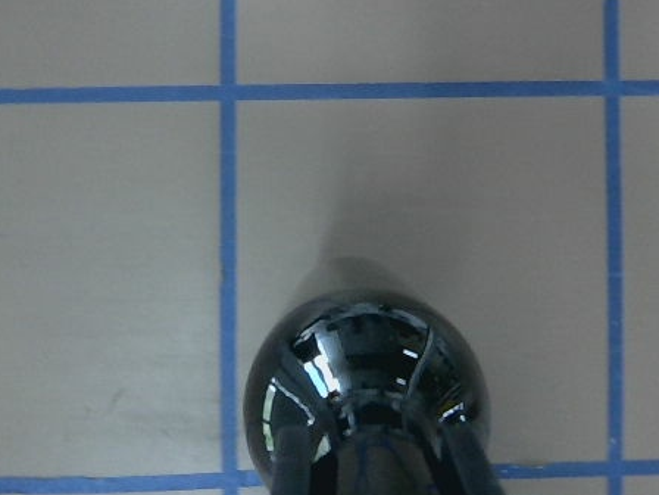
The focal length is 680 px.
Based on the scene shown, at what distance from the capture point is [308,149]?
1.379 feet

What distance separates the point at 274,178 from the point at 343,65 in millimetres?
83

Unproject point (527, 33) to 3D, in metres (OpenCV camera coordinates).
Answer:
(0.124, -0.134, 0.423)

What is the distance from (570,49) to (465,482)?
14.10 inches

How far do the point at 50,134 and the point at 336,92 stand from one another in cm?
17.7

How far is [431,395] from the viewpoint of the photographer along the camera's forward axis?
0.579 feet

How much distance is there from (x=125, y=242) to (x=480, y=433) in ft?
0.94

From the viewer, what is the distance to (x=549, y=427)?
431mm

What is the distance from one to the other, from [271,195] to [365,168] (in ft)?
0.20

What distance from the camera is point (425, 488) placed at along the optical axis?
0.13m

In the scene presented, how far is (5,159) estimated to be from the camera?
41.4 centimetres

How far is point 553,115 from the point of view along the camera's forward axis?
42.5 centimetres

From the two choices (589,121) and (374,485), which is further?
(589,121)

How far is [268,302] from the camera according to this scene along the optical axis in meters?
0.42

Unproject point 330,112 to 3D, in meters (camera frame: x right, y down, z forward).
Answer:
(0.000, -0.084, 0.420)

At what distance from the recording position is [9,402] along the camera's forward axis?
1.373 feet

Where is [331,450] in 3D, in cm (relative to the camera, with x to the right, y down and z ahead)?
(0.0, 4.4, 14.9)

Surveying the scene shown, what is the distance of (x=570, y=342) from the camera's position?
43.0 cm

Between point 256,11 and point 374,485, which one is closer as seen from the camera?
point 374,485

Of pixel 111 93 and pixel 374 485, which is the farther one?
pixel 111 93

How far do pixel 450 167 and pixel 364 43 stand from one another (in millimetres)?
94
